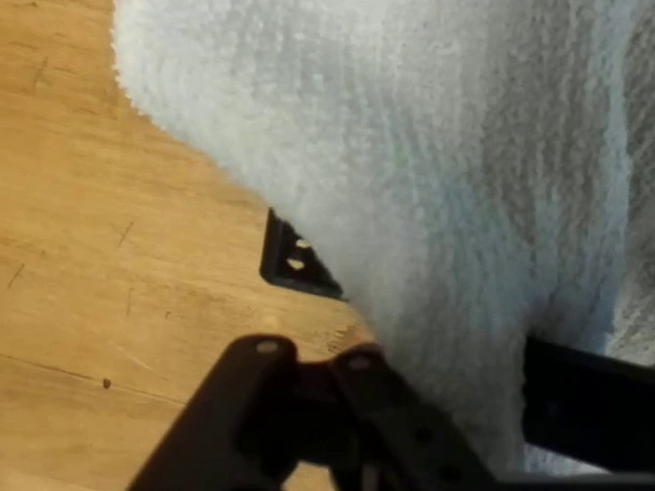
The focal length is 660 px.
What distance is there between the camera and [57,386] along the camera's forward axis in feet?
1.257

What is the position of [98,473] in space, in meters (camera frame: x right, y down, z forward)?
(-0.137, 0.137, 0.402)

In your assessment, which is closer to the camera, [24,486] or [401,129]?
[401,129]

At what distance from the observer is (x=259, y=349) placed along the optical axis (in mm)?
127

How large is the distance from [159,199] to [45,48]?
8.6cm

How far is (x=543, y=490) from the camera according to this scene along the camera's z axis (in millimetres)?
91

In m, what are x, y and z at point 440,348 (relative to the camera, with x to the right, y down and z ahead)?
(0.021, 0.019, 0.120)

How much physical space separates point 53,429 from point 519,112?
1.182ft

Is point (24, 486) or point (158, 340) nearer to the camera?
point (158, 340)

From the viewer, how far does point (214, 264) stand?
341mm

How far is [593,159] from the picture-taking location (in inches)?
4.91

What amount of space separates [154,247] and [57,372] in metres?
0.102

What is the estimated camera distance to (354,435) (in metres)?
0.109

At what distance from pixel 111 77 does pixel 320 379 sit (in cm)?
23.6

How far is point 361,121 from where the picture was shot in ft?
0.419

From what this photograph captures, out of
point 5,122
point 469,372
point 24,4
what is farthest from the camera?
point 5,122

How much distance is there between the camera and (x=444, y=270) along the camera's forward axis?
121mm
